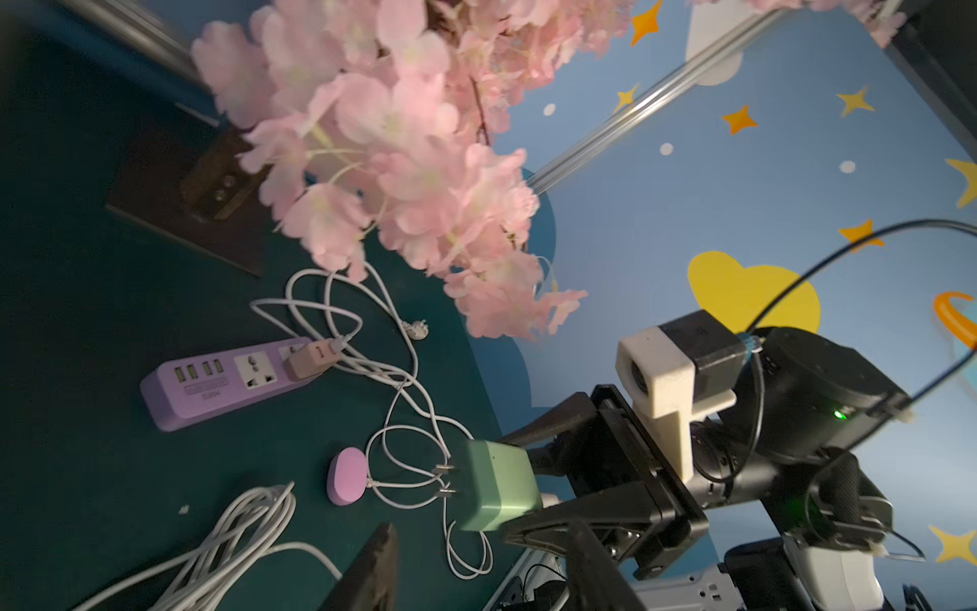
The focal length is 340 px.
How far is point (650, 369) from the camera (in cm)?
16.6
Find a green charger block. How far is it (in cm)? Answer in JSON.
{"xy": [495, 485], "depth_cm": 17.2}
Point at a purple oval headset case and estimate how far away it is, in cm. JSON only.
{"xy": [346, 476], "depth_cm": 39.2}
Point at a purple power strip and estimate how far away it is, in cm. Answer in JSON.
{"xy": [222, 381], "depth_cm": 31.4}
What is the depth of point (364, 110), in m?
0.138
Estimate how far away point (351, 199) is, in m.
0.136
